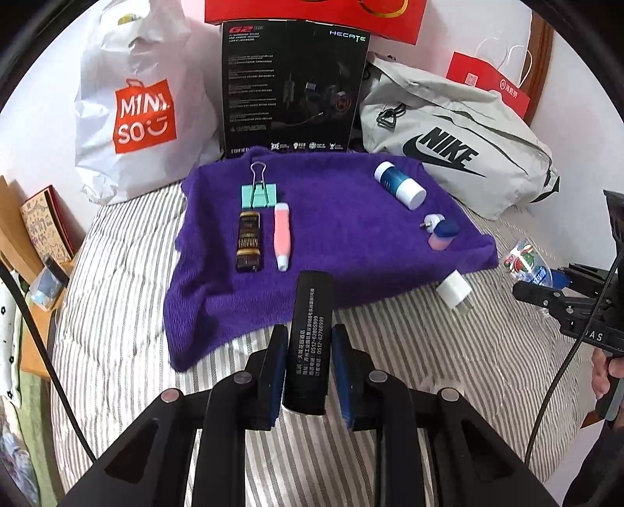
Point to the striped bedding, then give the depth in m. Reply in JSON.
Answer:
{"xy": [117, 312], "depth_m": 0.181}

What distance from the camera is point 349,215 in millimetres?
280

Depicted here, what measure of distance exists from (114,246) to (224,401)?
0.924ft

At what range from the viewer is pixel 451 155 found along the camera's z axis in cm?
29.6

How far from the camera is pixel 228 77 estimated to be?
23.6cm

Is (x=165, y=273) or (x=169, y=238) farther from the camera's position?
(x=169, y=238)

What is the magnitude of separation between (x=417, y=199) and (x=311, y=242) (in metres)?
0.165

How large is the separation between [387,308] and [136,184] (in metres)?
0.355

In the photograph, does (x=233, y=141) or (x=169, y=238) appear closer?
(x=169, y=238)

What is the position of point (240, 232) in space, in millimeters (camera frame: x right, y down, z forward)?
(-69, -40, 235)

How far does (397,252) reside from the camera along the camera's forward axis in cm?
25.3

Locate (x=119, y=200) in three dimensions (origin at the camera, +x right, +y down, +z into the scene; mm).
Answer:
(-287, -107, 267)

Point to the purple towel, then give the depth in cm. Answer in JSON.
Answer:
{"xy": [332, 241], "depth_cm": 25.1}

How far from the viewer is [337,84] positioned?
278 millimetres

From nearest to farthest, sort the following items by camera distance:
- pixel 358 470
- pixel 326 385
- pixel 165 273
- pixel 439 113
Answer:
1. pixel 326 385
2. pixel 358 470
3. pixel 165 273
4. pixel 439 113

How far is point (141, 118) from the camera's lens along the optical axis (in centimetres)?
18.2

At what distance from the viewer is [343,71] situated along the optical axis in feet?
0.852

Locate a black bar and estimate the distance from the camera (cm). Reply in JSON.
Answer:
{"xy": [310, 332], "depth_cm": 11.7}

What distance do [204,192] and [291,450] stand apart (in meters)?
0.274

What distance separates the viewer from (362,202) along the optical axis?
0.298 m
